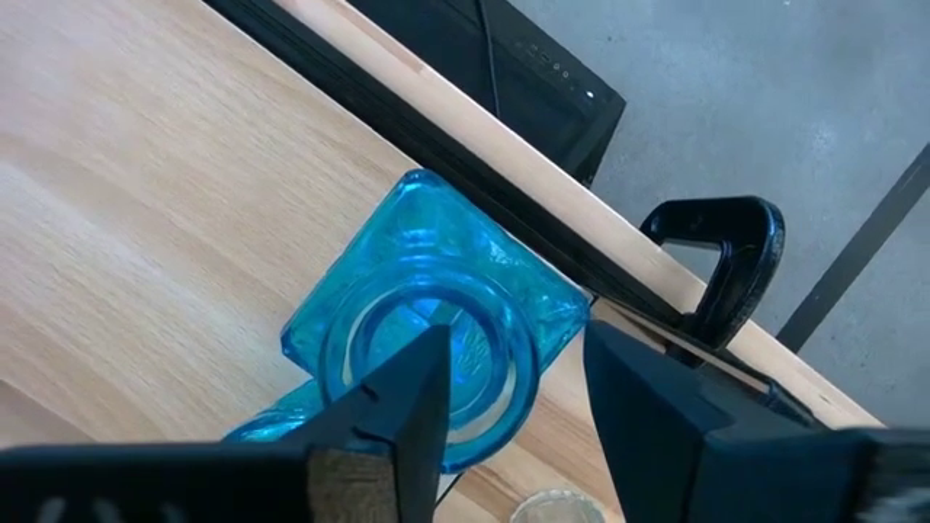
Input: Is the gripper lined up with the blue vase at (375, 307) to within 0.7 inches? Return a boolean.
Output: false
